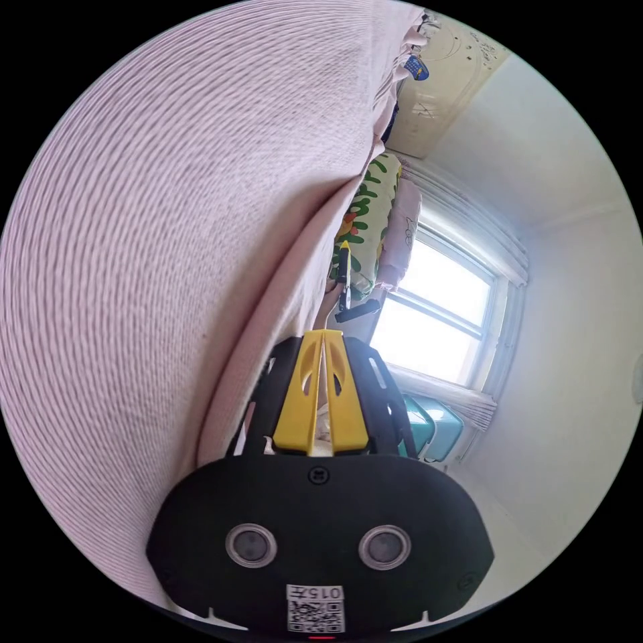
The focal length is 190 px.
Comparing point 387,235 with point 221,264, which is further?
point 387,235

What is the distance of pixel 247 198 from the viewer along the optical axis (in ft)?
0.259

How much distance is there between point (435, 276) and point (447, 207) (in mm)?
783

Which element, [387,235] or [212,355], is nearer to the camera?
[212,355]

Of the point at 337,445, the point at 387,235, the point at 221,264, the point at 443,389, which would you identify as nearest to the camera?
the point at 337,445

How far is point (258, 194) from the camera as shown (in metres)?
0.085

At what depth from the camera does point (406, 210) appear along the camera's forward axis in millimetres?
1031

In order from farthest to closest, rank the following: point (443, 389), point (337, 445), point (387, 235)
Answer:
point (443, 389) → point (387, 235) → point (337, 445)

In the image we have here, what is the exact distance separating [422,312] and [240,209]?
6.799 ft

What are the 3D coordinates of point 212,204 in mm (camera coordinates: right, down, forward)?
(-47, -52, 61)

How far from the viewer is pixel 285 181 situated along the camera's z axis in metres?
0.099

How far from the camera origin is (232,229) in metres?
0.083

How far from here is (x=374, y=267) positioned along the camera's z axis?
94.4 cm

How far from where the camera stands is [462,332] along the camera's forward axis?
1881 mm

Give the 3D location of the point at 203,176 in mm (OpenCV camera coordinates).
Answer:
(-45, -56, 47)

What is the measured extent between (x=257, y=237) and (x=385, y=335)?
184.1 centimetres

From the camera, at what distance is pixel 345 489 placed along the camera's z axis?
4.2cm

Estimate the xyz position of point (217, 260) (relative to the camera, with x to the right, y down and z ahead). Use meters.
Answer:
(-0.054, -0.034, 0.083)

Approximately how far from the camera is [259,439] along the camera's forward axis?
0.061 meters

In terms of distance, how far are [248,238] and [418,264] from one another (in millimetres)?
2155

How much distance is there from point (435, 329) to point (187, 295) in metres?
2.203

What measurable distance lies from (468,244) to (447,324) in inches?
37.86

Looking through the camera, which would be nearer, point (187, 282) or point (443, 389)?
point (187, 282)
